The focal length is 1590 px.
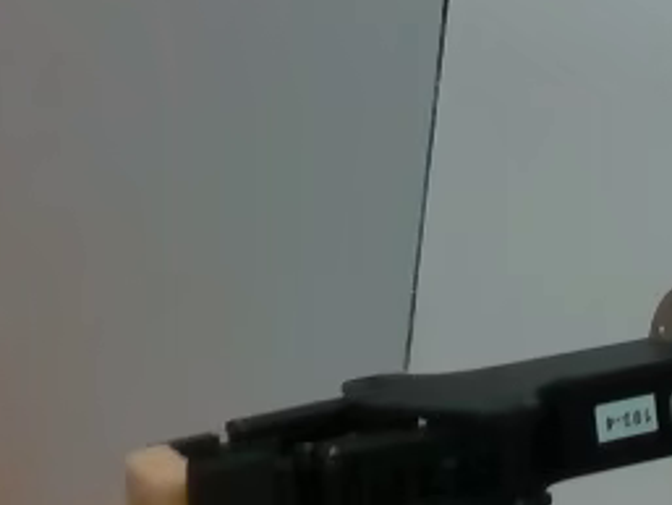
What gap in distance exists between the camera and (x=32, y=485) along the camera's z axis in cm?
64.1

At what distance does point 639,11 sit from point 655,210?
11.1cm

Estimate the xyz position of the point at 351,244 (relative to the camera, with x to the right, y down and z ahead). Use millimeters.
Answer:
(8, -4, 852)

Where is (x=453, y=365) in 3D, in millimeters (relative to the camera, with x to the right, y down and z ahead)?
(68, 65, 914)

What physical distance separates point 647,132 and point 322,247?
196 millimetres

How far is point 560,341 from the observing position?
88.9 cm

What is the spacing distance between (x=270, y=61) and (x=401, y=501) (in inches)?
15.85

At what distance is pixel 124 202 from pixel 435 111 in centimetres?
29.4

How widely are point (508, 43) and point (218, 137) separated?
9.50 inches

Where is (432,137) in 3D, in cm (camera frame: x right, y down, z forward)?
(5.6, -6.7, 92.2)

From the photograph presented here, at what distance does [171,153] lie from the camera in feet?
2.291

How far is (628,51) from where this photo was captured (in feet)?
2.876

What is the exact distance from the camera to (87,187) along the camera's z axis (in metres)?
0.652

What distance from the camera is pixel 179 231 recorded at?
2.330 ft

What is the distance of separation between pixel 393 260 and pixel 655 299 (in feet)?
0.486

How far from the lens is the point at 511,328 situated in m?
0.901

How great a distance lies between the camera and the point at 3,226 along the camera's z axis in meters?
0.611

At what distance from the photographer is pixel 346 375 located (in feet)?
2.823
